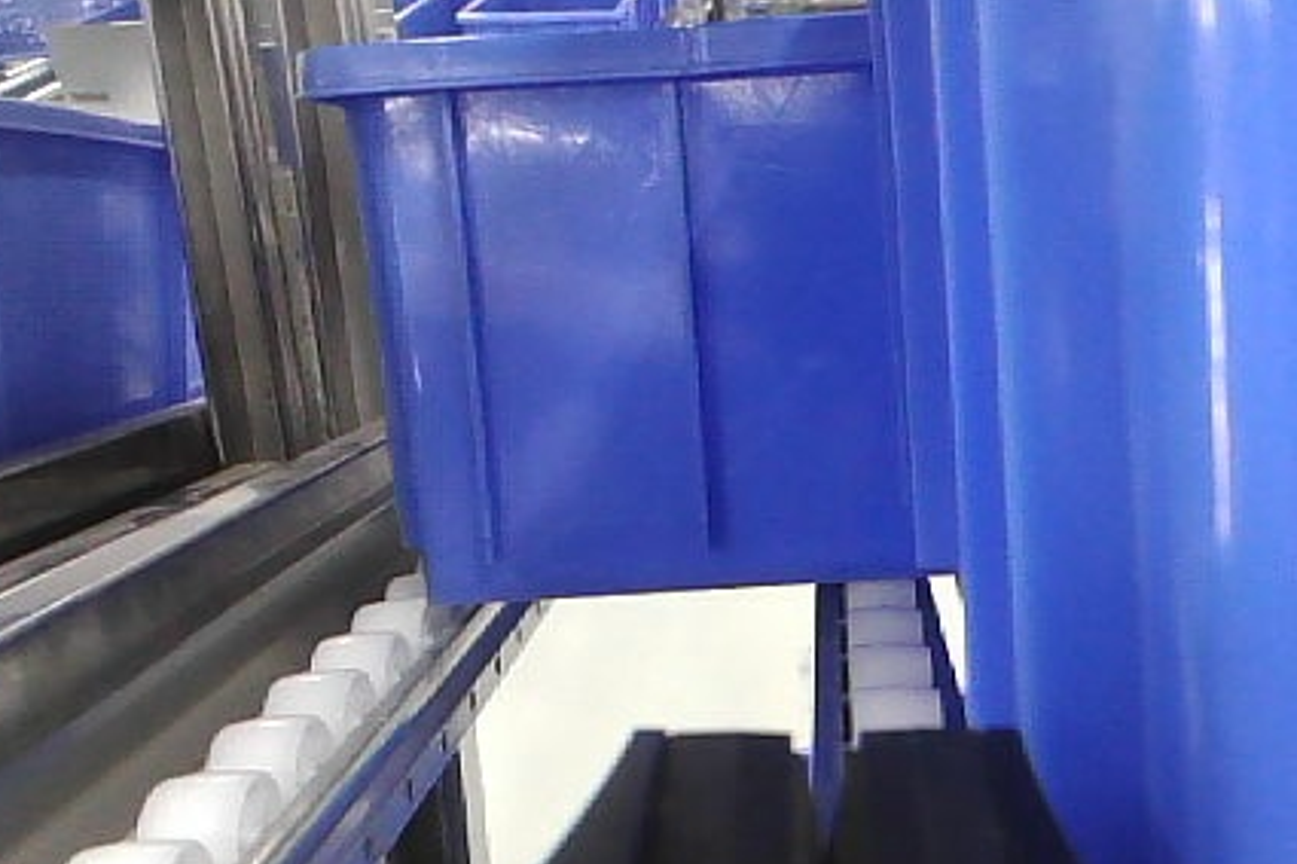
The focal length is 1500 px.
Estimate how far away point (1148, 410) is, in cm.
11.6
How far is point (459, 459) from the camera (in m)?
0.496
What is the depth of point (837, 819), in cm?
10.0
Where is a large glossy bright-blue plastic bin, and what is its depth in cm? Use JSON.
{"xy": [633, 230], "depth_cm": 48.1}
